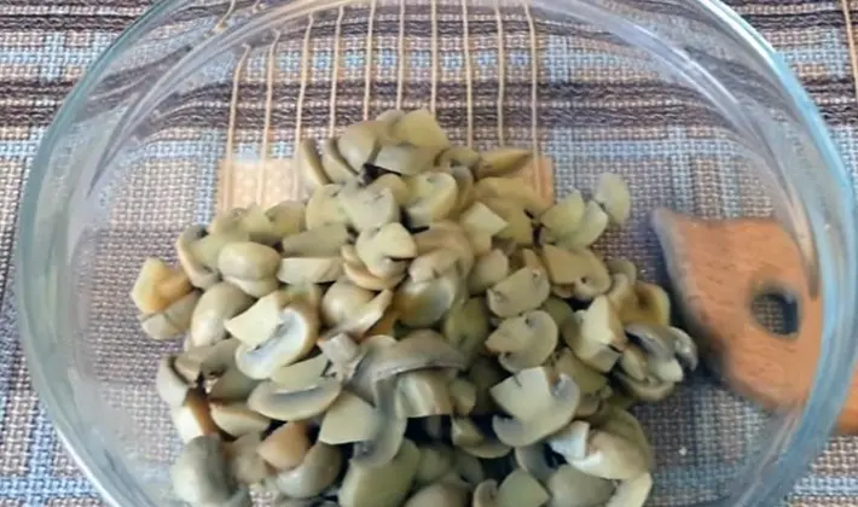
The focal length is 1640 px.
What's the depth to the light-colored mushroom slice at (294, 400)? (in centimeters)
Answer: 46.8 centimeters
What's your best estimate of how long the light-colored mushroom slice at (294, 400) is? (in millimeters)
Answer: 26 millimeters
